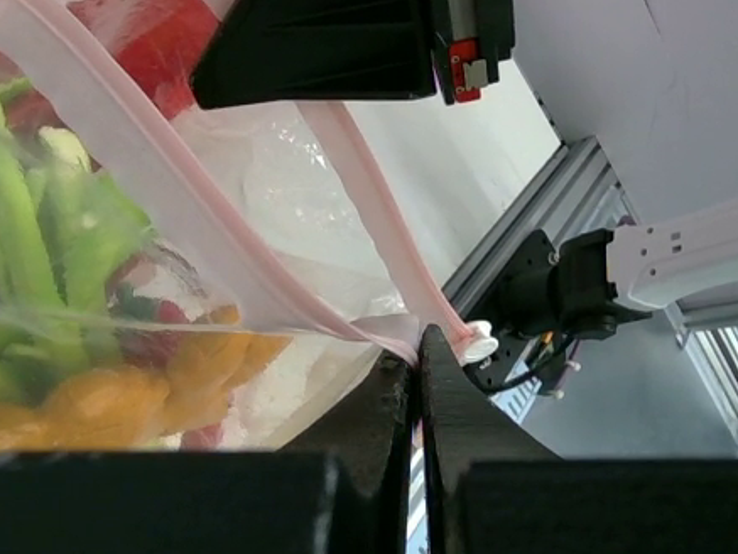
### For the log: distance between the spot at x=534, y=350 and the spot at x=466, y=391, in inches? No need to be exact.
23 in.

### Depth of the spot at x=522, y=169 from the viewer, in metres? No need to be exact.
0.73 m.

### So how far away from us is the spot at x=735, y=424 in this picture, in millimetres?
937 mm.

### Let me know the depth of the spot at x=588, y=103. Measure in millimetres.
813 mm.

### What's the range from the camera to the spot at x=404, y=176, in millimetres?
608 mm.

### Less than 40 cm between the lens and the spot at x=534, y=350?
No.

